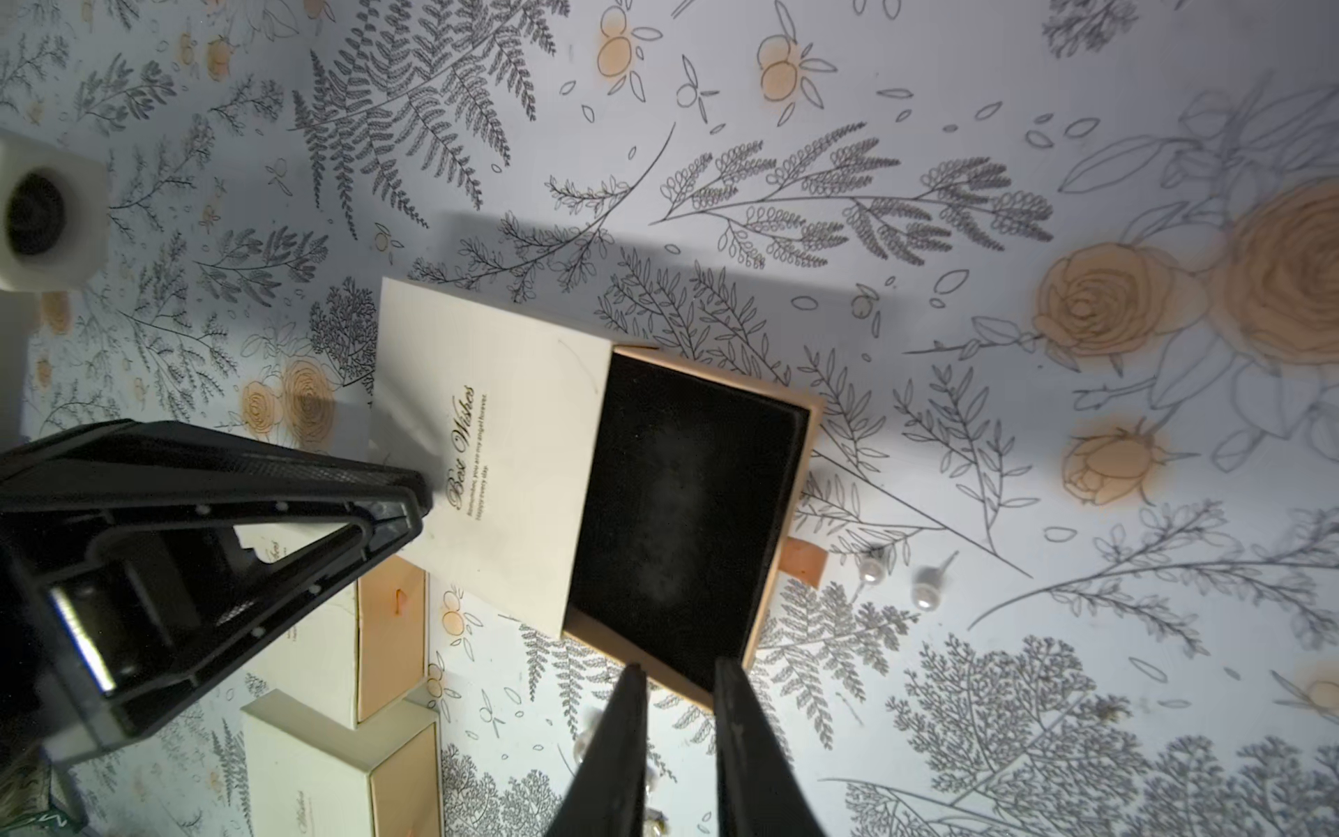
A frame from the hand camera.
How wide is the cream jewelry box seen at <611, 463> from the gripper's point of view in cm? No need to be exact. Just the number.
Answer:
9
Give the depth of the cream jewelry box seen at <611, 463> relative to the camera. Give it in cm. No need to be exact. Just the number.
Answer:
15
